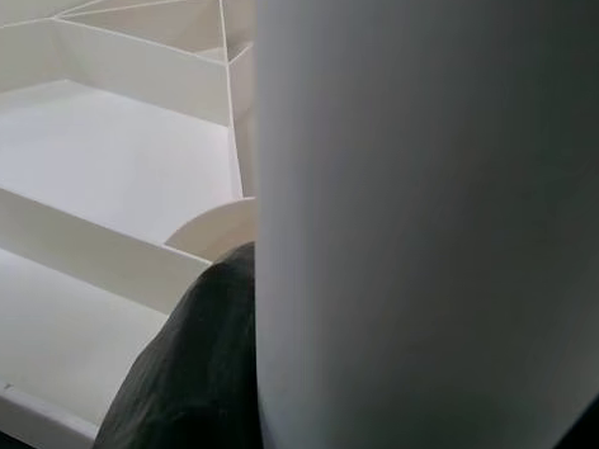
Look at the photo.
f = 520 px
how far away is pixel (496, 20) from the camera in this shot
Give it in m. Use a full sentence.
Pixel (496, 20) lies at roughly 0.044 m from the camera.

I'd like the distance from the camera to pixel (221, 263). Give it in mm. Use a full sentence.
The range from the camera to pixel (221, 263) is 73 mm.

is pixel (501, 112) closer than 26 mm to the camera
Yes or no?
no

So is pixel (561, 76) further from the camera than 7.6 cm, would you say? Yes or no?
no

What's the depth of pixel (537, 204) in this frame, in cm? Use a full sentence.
The estimated depth of pixel (537, 204) from the camera is 5.0 cm.

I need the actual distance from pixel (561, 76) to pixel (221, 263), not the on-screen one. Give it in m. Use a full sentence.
The straight-line distance between pixel (561, 76) and pixel (221, 263) is 0.048 m.

